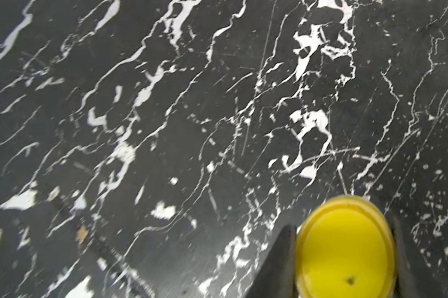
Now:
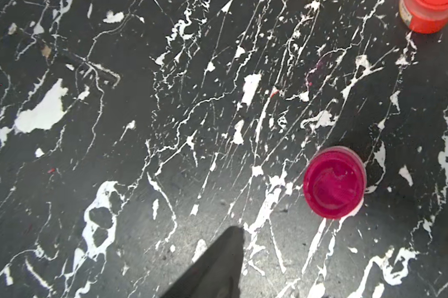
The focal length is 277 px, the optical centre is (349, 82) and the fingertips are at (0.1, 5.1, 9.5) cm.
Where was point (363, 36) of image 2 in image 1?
out of view
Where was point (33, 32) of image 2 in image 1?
[74, 205]
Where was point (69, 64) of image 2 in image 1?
[102, 259]
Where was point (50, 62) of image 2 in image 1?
[82, 250]
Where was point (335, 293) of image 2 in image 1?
out of view
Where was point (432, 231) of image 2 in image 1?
out of view
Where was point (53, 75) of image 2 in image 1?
[81, 270]
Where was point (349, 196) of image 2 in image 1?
out of view
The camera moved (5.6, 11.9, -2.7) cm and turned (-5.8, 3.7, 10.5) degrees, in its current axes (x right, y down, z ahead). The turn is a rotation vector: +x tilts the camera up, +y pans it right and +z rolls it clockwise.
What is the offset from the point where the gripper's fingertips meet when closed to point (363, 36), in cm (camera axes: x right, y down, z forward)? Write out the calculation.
Match in image 1: out of view, so can't triangulate
Estimated depth: about 18.2 cm
Right of the camera: about 0.9 cm
Down from the camera: about -2.8 cm
Offset = (right, down, depth) - fingertips = (0.9, -2.8, 18.2) - (0.1, 5.1, 9.5) = (0.8, -7.9, 8.7) cm
Between the fingers? no
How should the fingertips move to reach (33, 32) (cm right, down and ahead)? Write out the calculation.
Match in image 1: (74, 205)
Lens distortion: small
Corrected for the turn = (74, 205) rotated by (5.8, -3.7, -10.5) degrees = (77, 229)
Disparity in y = 229 - 32 = 197 px
Pixels from centre = 229 - 82 = 147 px
Depth = (focal length * move down - pixels from centre * move ahead) / disparity = (277 * 11.9 - 147 * (-2.7)) / 197 = (3296.3 - (-396.9)) / 197 = 3693.2 / 197 = 18.7 cm
Right of the camera: about -21.4 cm
Down from the camera: about -3.2 cm
Offset = (right, down, depth) - fingertips = (-21.4, -3.2, 18.7) - (0.1, 5.1, 9.5) = (-21.5, -8.3, 9.2) cm
Between the fingers? no
